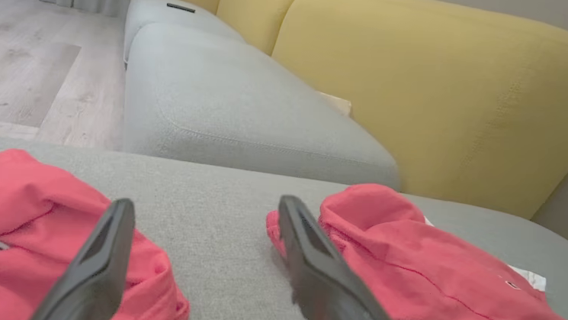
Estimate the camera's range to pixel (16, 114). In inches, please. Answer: 44.0 inches.
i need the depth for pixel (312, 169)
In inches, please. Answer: 29.6 inches.
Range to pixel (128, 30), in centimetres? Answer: 187.9 centimetres.
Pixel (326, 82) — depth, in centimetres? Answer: 129.4 centimetres.
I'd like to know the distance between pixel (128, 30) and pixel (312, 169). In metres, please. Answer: 1.589 metres.
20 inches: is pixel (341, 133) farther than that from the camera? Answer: Yes.
